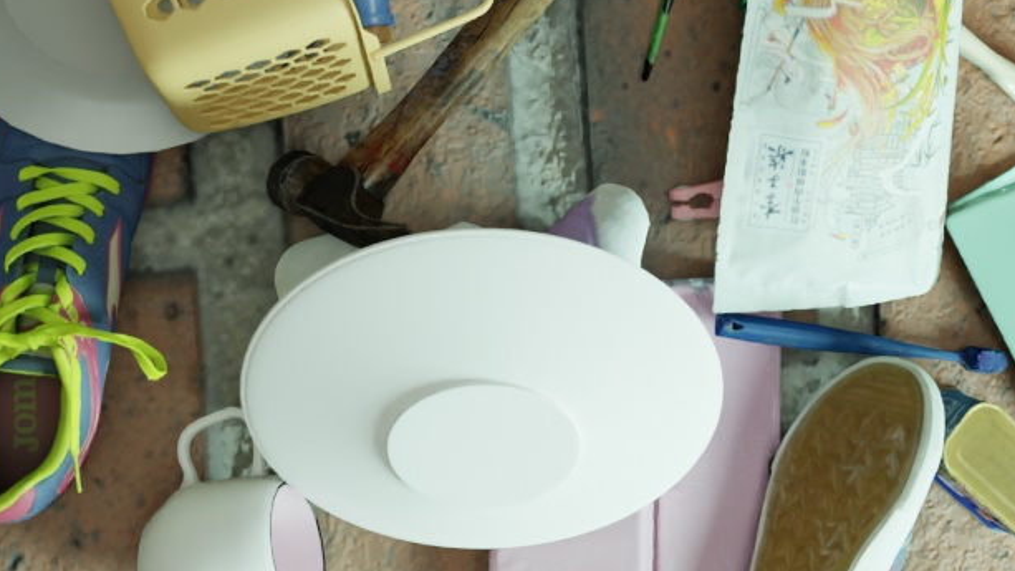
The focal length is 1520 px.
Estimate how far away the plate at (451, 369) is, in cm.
72.4
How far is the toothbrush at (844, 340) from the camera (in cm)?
87.5
